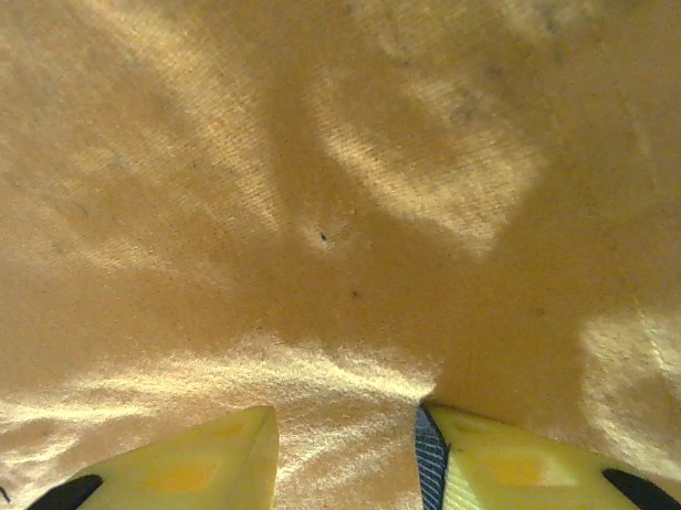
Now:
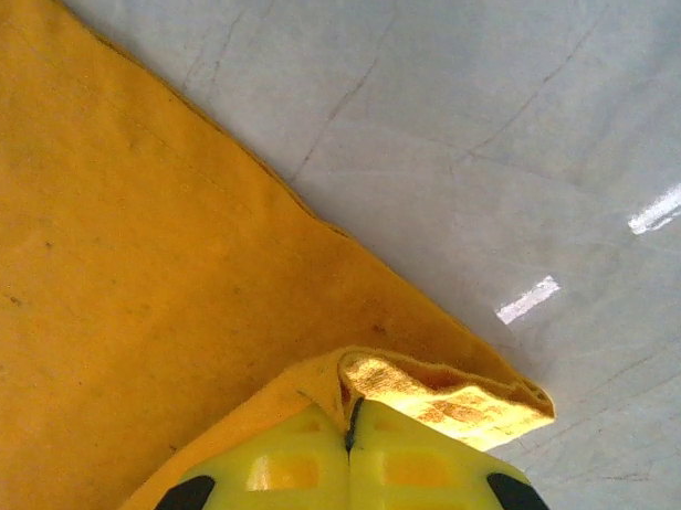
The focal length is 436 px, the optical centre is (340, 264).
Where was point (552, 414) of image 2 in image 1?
out of view
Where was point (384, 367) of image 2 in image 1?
moved
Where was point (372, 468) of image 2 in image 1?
moved
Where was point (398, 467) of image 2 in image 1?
moved
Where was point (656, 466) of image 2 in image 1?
out of view
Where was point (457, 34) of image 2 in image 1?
out of view
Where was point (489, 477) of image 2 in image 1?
on the gripper
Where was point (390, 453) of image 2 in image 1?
moved
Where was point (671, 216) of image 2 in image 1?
out of view
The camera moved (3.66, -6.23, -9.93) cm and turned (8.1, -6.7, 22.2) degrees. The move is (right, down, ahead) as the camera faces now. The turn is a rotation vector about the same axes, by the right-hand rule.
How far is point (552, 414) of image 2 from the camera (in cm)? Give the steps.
In image 1: out of view, so can't triangulate
Depth by eye ≈ 13.9 cm
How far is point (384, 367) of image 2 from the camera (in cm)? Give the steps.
In image 1: it moved, so can't triangulate
Depth by eye ≈ 10.8 cm
